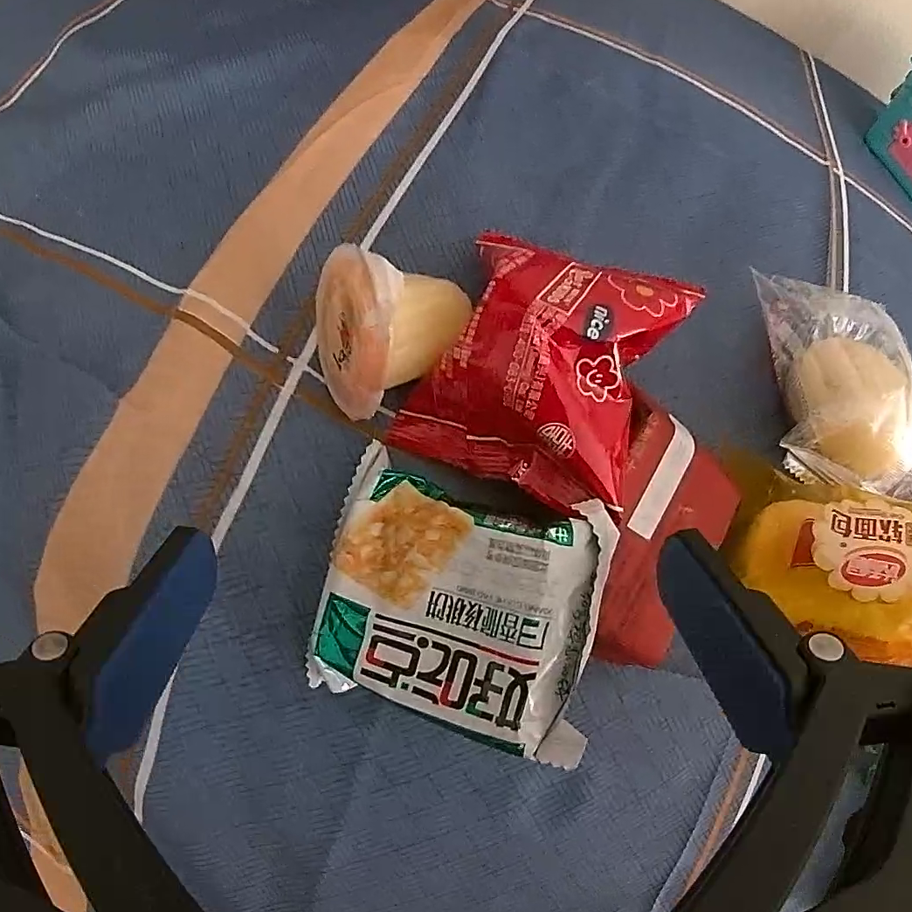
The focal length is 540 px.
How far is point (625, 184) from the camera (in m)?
0.20
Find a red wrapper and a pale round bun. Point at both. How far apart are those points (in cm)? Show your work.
Red wrapper: pixel (530, 401), depth ≈ 12.5 cm
Pale round bun: pixel (860, 405), depth ≈ 13.2 cm
Offset across the image ≈ 11.4 cm
Depth offset = 13.2 - 12.5 = 0.7 cm
Straight-line distance = √(offset across the image² + depth offset²) = √(11.4² + 0.7²) = 11.4 cm
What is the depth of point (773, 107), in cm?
23.9
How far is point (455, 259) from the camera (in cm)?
18.0
